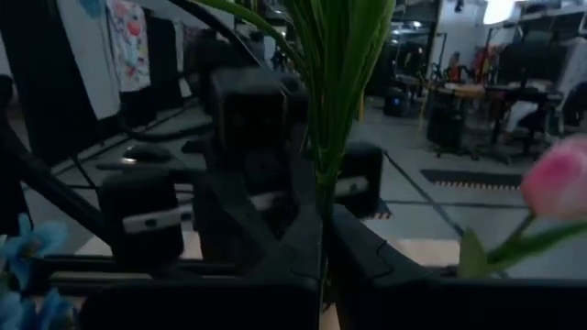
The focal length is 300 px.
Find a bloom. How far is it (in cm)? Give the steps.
Location: (555, 180)
Edge pixels: (553, 146), (553, 216)
Apparent size = 216 - 146 = 70 px
True size ≈ 4.1 cm
Depth = focal length · true size / apparent size = 300 · 4.1 / 70 = 17.6 cm
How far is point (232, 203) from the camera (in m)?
0.168
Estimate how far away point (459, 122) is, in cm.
422.7
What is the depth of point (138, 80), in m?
3.967
